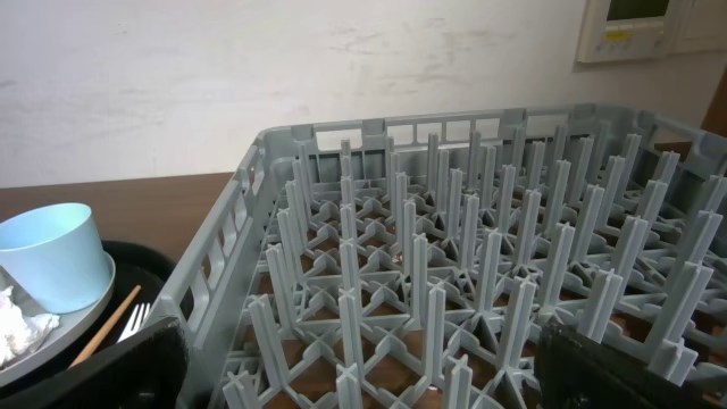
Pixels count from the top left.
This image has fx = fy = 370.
Moving the white tissue away from the photo's centre by pushing: which side is the pusher on, right or left?
Right

Reading the image line by line, starting at the top like a page of text, which of the white tissue or the blue cup comes later?
The white tissue

